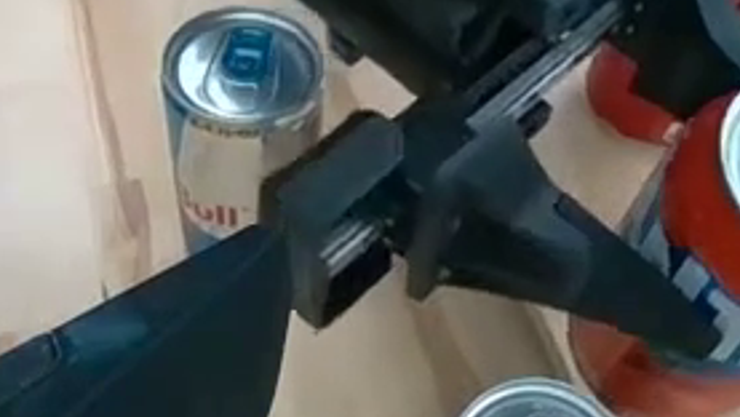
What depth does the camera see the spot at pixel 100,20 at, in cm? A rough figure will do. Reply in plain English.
48 cm or so.

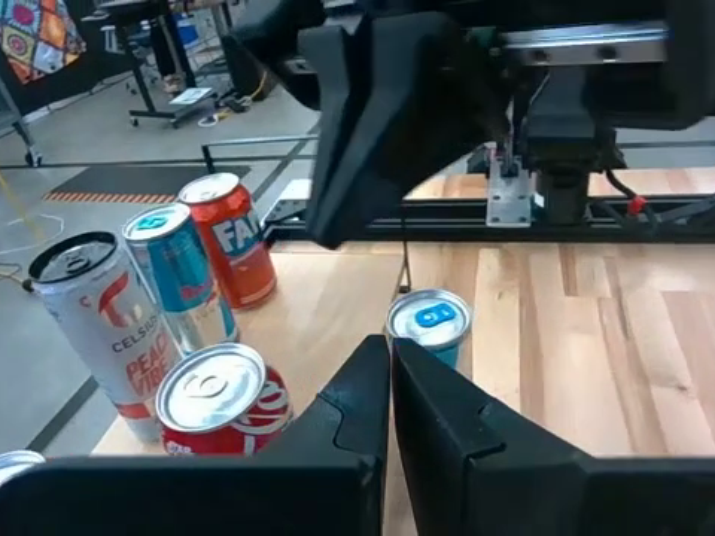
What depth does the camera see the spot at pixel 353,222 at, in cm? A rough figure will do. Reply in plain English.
17 cm or so.

